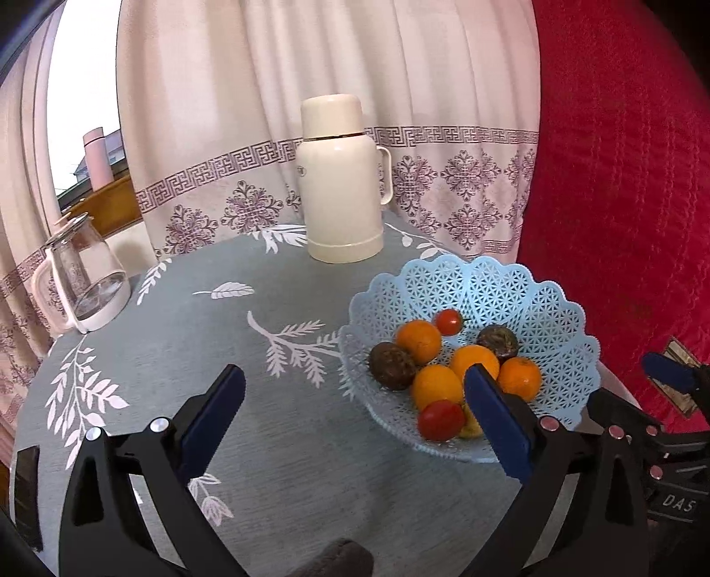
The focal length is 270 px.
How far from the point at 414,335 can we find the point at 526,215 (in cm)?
101.3

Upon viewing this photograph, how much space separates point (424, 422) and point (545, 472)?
11.2 centimetres

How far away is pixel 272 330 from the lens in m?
0.29

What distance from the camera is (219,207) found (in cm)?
53.7

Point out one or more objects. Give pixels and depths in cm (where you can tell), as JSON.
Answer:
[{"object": "cream thermos", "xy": [339, 178], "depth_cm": 34.6}, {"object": "glass pitcher", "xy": [84, 280]}, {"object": "light blue lattice fruit basket", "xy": [510, 284], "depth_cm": 25.2}]

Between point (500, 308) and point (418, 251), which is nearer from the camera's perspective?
point (500, 308)

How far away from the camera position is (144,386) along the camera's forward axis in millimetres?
230

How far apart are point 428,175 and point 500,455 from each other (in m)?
0.76

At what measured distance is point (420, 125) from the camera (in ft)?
2.04

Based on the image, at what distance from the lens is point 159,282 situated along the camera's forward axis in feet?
1.36

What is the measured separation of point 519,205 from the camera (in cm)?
88.4

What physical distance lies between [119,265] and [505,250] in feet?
3.77

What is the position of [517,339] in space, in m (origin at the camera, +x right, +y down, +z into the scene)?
(0.148, 0.044, 0.211)

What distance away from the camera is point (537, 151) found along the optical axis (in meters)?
0.79

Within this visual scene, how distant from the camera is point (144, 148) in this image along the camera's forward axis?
0.37 m

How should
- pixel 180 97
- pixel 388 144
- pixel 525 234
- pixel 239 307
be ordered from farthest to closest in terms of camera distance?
pixel 525 234 → pixel 388 144 → pixel 180 97 → pixel 239 307

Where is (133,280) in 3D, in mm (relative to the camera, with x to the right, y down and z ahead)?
(-465, -21, 443)

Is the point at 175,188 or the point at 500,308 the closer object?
the point at 500,308
